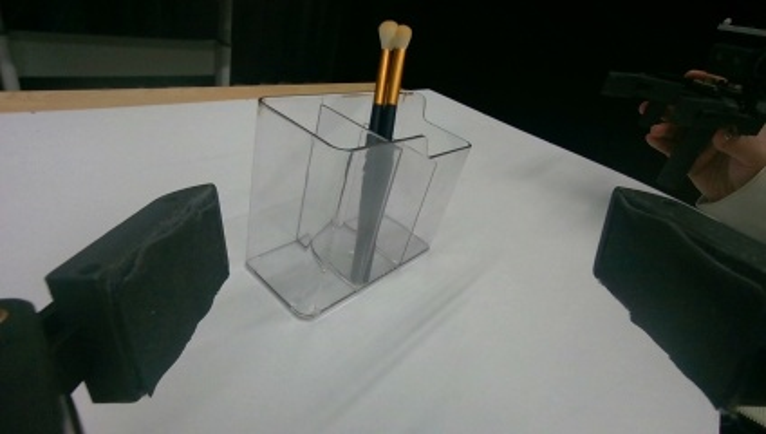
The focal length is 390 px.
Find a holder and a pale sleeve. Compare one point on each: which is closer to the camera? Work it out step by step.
Holder: pixel (353, 192), depth ≈ 17.8 cm
Pale sleeve: pixel (737, 210), depth ≈ 39.6 cm
Compare the depths: 17.8 < 39.6
Answer: holder
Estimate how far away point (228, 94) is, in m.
0.524
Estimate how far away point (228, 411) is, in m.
0.159
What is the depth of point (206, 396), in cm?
16.2
